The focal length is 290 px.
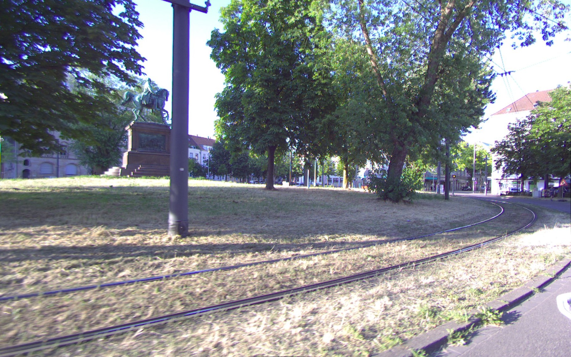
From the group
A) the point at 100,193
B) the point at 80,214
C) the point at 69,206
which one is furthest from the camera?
the point at 100,193

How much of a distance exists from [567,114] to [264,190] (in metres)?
36.5

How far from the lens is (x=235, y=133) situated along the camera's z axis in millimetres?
19962

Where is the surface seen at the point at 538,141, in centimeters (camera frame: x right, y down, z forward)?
(3181, -483, 3720)

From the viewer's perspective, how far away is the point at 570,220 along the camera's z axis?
1272cm

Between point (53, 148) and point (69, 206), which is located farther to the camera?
point (69, 206)

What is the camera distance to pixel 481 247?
7255mm

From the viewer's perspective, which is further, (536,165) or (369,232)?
(536,165)

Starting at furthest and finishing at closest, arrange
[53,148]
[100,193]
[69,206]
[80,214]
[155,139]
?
[155,139] → [100,193] → [69,206] → [80,214] → [53,148]

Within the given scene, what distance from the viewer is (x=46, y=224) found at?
6.76 meters

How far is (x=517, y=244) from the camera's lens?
760 cm

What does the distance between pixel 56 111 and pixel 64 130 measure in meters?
0.52

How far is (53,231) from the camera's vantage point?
6.21 metres

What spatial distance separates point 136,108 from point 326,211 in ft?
92.4

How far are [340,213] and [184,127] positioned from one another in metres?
6.69

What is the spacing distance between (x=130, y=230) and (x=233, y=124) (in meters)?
14.8

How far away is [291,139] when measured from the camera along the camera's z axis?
18.9m

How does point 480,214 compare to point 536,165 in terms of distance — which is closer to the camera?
point 480,214

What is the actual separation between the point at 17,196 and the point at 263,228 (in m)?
9.97

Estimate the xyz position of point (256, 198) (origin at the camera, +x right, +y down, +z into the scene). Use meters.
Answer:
(-1.56, 0.84, 14.60)

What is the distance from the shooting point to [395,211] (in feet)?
41.8

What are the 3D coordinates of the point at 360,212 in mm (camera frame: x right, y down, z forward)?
(2915, 1215, 11731)

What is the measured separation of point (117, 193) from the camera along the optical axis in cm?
1358
